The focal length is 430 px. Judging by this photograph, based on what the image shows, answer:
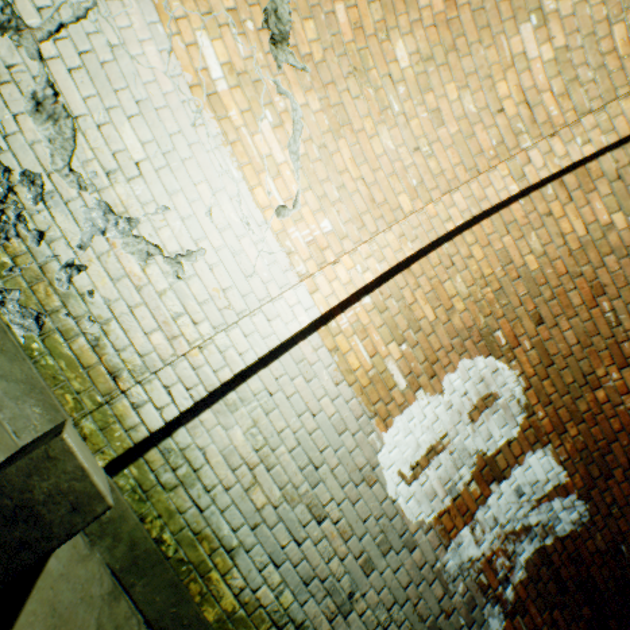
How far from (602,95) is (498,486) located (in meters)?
3.33

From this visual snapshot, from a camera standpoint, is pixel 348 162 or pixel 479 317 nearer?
pixel 348 162

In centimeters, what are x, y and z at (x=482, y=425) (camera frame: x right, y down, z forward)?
(148, 96, 381)

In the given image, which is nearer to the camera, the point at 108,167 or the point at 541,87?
the point at 108,167

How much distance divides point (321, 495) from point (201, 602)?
933 mm

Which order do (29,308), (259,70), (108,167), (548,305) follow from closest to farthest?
1. (29,308)
2. (108,167)
3. (259,70)
4. (548,305)

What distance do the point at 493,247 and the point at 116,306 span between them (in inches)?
117

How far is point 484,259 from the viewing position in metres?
3.69

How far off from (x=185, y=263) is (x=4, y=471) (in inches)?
60.2

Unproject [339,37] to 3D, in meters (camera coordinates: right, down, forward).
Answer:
(0.19, -2.17, 3.19)

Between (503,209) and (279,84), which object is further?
(503,209)

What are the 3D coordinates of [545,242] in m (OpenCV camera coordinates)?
(2.01, -0.64, 3.59)

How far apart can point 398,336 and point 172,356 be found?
5.81ft

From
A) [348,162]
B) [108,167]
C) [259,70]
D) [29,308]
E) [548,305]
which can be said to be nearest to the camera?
[29,308]

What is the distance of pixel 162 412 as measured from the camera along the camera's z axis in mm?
2546

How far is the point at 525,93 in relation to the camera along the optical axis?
326 cm

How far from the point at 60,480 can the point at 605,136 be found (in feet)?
12.8

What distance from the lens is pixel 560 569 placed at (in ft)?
13.2

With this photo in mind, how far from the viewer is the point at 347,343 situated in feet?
11.1

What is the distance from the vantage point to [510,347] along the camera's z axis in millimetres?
3813

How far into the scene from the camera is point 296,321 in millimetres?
2972

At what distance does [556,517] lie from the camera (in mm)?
4017

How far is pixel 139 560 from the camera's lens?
2520 mm
